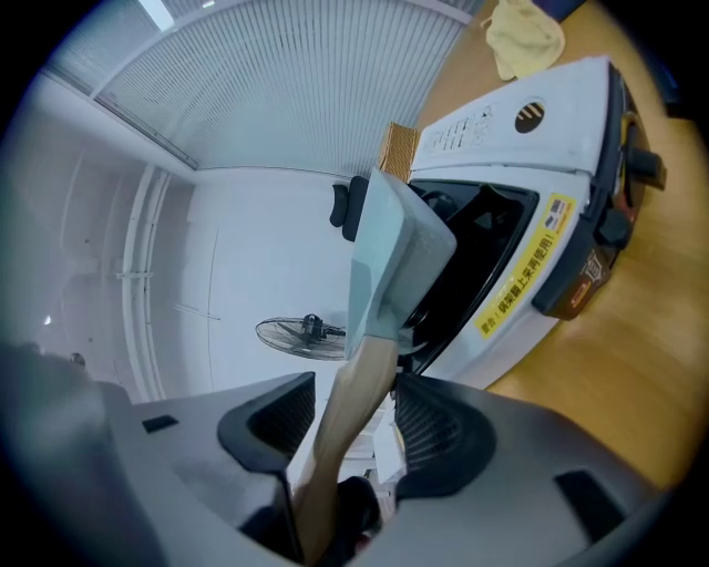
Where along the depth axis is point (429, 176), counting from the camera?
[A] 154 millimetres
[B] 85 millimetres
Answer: A
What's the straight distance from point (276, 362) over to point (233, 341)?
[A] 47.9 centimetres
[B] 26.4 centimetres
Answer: A
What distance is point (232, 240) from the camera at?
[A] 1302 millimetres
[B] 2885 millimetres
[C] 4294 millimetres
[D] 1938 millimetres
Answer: A
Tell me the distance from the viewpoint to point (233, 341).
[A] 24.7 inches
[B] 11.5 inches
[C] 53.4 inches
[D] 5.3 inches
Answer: C
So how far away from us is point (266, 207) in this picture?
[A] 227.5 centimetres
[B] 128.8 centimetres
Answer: B
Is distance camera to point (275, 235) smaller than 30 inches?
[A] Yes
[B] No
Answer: B
